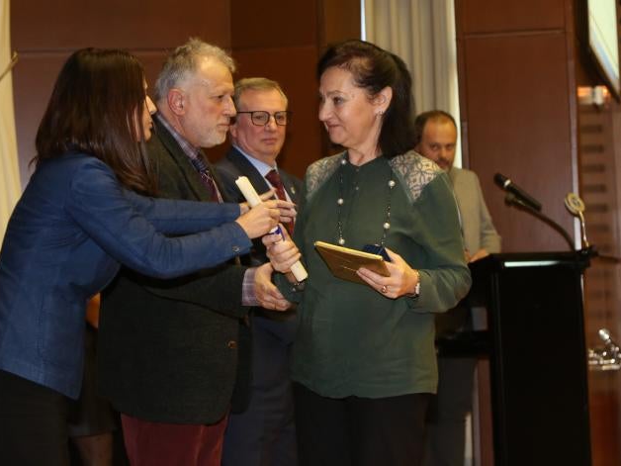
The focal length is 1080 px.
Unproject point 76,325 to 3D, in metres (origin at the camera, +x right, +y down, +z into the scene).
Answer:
(-0.54, 0.21, 2.52)

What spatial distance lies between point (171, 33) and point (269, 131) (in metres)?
1.93

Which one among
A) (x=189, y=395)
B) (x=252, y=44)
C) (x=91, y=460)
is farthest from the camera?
(x=252, y=44)

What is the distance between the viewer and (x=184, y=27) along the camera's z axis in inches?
231

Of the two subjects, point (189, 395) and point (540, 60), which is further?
point (540, 60)

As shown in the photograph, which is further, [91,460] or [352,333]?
[91,460]

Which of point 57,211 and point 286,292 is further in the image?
point 286,292

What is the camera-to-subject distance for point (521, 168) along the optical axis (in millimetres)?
5893

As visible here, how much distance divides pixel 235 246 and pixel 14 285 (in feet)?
1.81

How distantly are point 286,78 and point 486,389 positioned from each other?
2.00 metres

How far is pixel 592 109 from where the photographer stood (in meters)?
6.33

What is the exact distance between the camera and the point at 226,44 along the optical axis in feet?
19.3

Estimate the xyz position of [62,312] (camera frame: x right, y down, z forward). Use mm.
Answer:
(-566, 181, 2477)

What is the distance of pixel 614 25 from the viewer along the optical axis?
683cm

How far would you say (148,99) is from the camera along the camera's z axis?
299cm

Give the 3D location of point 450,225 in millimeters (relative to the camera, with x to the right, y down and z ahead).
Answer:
(377, -21, 2922)

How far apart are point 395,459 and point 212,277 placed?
2.37 feet

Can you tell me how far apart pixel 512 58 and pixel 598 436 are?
2.12 meters

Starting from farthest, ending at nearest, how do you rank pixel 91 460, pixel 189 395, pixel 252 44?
pixel 252 44, pixel 91 460, pixel 189 395

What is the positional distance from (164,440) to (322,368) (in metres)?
0.49

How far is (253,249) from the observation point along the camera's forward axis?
379 centimetres

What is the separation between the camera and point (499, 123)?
234 inches

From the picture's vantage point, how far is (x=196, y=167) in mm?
3252
